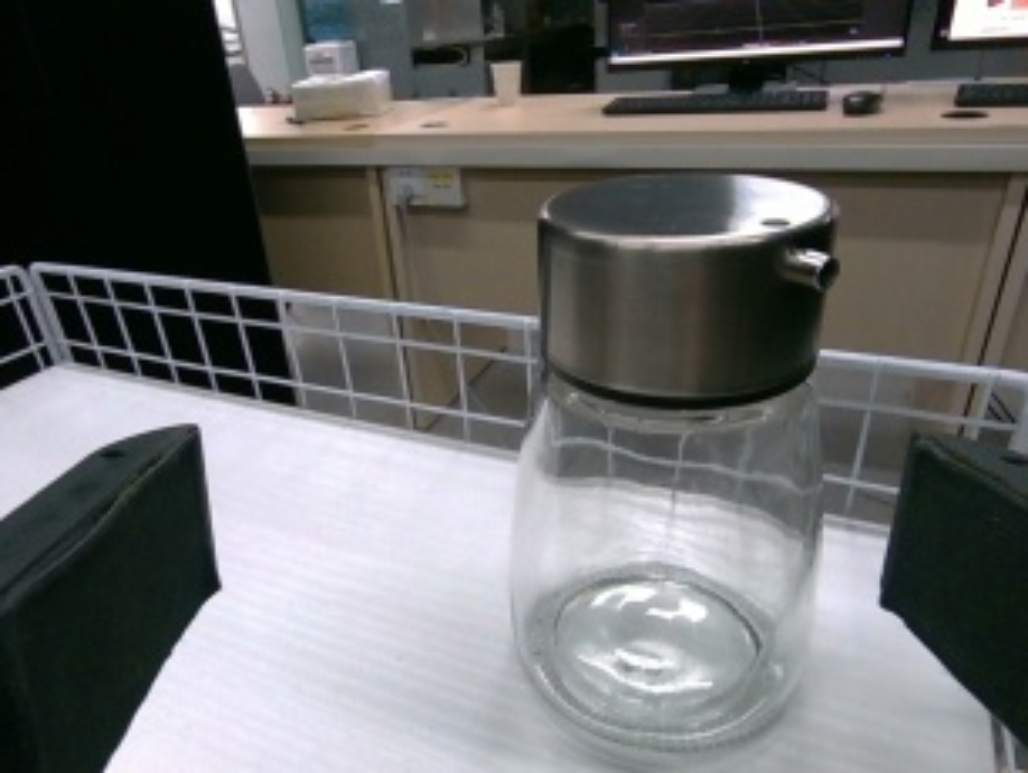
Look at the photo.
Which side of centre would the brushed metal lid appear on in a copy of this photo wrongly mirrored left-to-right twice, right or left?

right

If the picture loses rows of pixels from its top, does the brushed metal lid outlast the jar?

no

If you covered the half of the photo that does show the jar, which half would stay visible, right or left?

left

